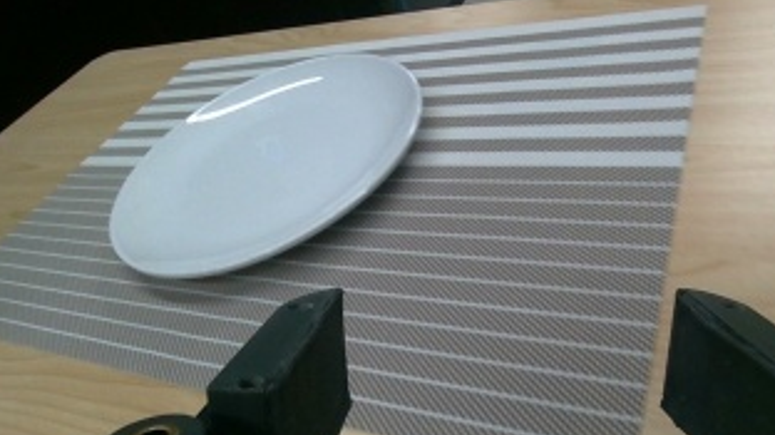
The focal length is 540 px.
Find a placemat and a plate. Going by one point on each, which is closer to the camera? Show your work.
Placemat: at (495, 262), depth ≈ 24.0 cm
Plate: at (276, 157), depth ≈ 35.0 cm
Comparison: 24.0 < 35.0
Answer: placemat
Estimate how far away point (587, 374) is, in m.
0.194
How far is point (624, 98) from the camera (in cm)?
28.9
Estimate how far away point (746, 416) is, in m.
0.077
